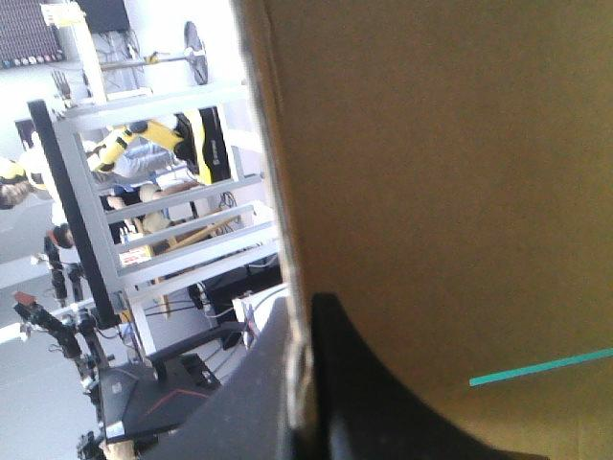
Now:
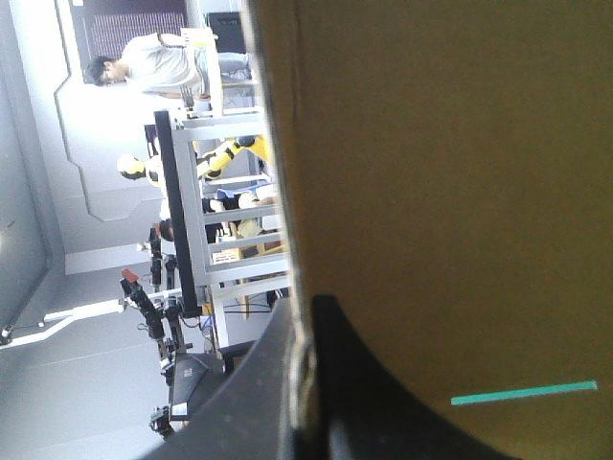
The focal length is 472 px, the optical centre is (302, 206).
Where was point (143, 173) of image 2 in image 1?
[23, 177]
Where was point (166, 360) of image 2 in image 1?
[88, 379]
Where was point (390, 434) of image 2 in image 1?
on the gripper
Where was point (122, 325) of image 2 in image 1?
[28, 351]
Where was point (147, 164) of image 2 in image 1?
[28, 165]
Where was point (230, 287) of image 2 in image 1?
[146, 288]
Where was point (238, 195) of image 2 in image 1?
[137, 188]
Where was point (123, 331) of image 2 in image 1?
[31, 356]
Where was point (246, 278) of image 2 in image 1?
[162, 276]
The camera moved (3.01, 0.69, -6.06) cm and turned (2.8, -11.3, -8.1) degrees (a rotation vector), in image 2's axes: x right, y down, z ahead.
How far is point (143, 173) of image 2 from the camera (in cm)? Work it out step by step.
Same point in image 1: (23, 177)
Lens distortion: small
With the camera's turn undone = (23, 177) rotated by (-2.8, 11.3, 8.1) degrees = (142, 172)
Disparity in x = 142 - 143 = -1 px, too small to triangulate
Estimated depth ~ 320.6 cm
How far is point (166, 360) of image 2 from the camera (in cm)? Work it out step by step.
Same point in image 1: (88, 379)
Lens distortion: small
With the camera's turn undone = (88, 379) rotated by (-2.8, 11.3, 8.1) degrees = (167, 368)
Disparity in y = 368 - 360 = 8 px, too small to triangulate
Estimated depth ~ 201.4 cm
